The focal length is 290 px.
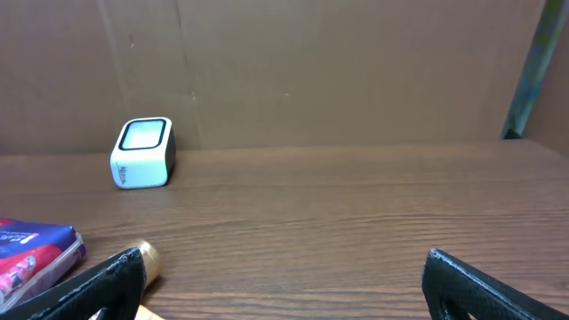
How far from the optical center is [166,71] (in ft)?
1.892

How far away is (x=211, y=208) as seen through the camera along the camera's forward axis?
436 millimetres

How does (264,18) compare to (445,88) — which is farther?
(445,88)

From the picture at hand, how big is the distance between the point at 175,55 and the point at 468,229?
57.3 centimetres

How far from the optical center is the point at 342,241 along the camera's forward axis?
36.3 centimetres

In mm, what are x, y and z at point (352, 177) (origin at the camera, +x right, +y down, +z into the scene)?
(125, 33, 512)

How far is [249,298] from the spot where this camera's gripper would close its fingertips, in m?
0.228

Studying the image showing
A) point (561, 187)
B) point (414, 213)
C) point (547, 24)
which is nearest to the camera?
point (414, 213)

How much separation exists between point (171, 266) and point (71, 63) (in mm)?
487

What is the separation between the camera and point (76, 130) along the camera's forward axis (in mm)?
630

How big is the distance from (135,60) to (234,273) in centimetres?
46.8

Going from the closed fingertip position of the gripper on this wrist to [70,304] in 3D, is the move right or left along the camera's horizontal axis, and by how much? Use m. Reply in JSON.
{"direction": "left", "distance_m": 0.047}

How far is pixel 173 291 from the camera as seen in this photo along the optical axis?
0.992 ft

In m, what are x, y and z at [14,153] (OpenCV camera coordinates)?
(-0.610, -0.013, 0.652)

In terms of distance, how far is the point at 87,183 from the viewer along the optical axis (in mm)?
517

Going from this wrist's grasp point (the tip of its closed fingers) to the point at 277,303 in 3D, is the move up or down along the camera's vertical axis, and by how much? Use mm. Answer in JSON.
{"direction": "down", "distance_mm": 109}

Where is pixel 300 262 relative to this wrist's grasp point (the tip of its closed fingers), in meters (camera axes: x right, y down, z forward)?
(0.021, 0.086, 0.239)

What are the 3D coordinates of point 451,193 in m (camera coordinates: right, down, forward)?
(0.269, 0.055, 0.456)

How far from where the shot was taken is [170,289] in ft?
1.001

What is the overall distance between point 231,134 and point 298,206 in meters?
0.272

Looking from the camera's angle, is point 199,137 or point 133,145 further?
point 199,137

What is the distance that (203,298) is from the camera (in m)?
0.295

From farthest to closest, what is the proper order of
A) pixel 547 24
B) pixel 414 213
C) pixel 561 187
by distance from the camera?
pixel 547 24 > pixel 561 187 > pixel 414 213

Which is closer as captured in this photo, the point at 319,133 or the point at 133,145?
the point at 133,145

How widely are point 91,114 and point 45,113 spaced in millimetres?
97

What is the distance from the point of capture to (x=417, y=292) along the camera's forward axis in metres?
0.293
